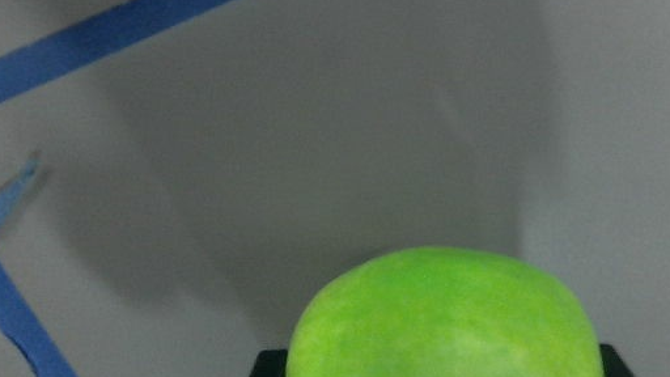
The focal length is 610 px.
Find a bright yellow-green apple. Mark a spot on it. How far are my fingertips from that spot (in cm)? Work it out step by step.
Where the fingertips would meet: at (432, 371), depth ≈ 16.0 cm
Bright yellow-green apple: at (436, 355), depth ≈ 12.6 cm
Forward = object depth - fingertip depth = 12.6 - 16.0 = -3.4 cm
Right of the fingertips ≈ -0.2 cm
Down from the fingertips ≈ -1.6 cm
Distance = sqrt(forward^2 + right^2 + down^2) = sqrt((-3.4)^2 + (-0.2)^2 + (-1.6)^2) = 3.8 cm
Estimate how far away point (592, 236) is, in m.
0.198
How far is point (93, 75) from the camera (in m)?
0.164
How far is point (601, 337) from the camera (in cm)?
20.7
